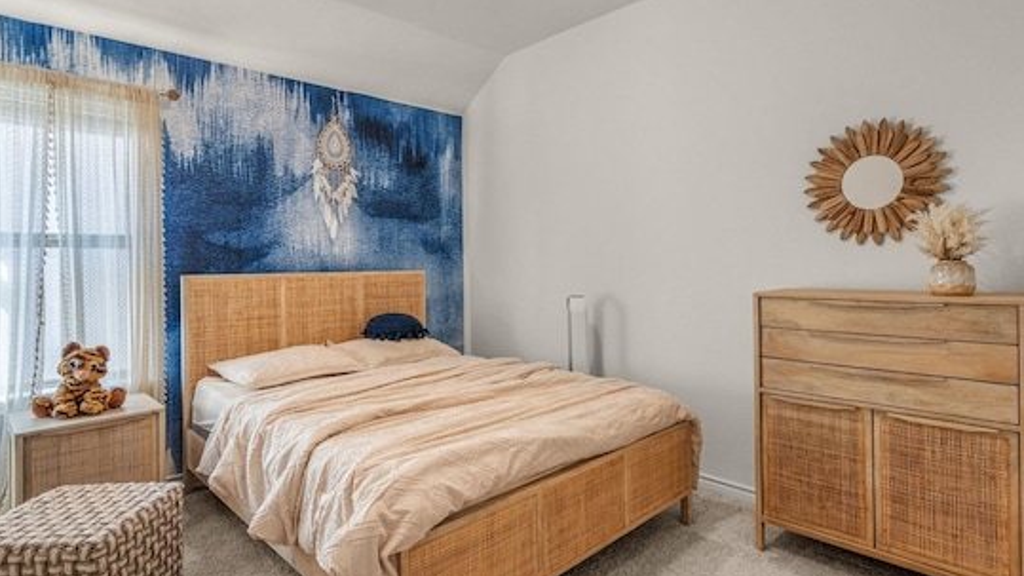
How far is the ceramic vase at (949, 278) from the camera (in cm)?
211.3
